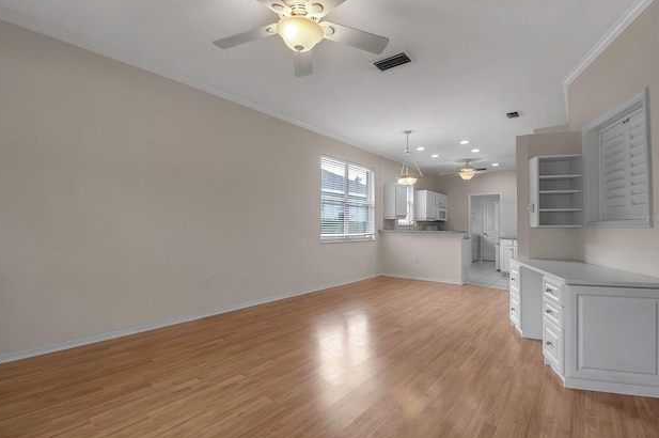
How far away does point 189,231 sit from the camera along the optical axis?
394 centimetres

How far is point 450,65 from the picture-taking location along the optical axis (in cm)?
348

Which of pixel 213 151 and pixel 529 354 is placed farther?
pixel 213 151

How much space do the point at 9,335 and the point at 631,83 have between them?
5.65 metres

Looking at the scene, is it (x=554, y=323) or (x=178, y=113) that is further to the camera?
(x=178, y=113)

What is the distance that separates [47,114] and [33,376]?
2.28 meters

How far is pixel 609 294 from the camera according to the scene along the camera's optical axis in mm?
2276

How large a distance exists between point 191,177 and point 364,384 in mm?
3111

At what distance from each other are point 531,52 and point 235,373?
412 centimetres

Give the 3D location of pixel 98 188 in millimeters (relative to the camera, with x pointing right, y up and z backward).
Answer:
(-2363, 311, -3201)

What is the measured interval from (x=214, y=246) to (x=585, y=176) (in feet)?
14.4

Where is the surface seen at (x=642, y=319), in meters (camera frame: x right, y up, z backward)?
(2.15, -0.70, -2.20)

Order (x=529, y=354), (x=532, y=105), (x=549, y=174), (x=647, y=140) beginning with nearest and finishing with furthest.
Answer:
(x=647, y=140), (x=529, y=354), (x=549, y=174), (x=532, y=105)

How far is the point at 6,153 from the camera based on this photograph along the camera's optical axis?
269 cm

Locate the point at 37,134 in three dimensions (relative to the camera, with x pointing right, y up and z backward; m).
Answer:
(-2.67, 0.78, -2.85)

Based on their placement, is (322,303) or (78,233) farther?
(322,303)

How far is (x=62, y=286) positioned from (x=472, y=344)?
13.3 feet

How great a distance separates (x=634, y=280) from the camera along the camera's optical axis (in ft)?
7.46

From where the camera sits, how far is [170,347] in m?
3.07

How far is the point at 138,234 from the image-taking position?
3477 millimetres

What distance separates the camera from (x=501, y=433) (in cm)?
183

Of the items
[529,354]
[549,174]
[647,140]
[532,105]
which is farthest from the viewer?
[532,105]

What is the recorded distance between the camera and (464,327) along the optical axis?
12.4 ft
